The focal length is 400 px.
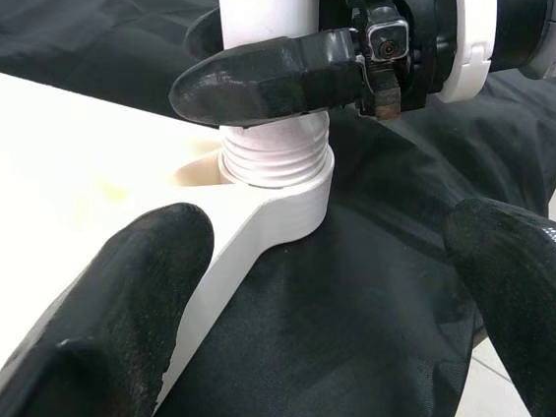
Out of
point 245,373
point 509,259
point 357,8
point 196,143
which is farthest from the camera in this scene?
point 196,143

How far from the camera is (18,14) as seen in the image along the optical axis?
346mm

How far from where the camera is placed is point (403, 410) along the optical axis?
0.152 m

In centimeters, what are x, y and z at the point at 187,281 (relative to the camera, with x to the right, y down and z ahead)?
(-1.9, 1.6, 8.6)

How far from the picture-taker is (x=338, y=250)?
19.6 centimetres

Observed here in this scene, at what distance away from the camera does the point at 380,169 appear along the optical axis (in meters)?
0.229

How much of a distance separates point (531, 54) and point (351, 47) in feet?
0.217

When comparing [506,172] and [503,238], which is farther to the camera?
[506,172]

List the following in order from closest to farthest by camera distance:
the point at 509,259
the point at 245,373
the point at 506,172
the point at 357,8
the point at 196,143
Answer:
the point at 509,259 < the point at 357,8 < the point at 245,373 < the point at 196,143 < the point at 506,172

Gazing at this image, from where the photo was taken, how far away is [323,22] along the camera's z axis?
0.443ft

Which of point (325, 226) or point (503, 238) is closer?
point (503, 238)

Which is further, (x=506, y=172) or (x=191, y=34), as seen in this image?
(x=506, y=172)

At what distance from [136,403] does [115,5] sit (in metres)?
0.389

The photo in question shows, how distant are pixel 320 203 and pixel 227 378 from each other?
83mm

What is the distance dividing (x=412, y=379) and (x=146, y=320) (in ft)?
0.423

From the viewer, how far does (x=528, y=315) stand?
6.8 cm

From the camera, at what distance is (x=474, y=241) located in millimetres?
85

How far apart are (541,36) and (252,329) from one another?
0.148 m

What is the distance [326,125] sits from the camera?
16.5 cm

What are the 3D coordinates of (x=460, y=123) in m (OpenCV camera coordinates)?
(0.119, -0.056, 0.253)

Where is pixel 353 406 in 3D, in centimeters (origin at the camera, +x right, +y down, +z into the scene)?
(2.8, 7.4, 14.9)

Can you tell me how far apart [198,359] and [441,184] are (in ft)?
0.521

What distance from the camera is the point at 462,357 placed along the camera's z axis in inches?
6.63
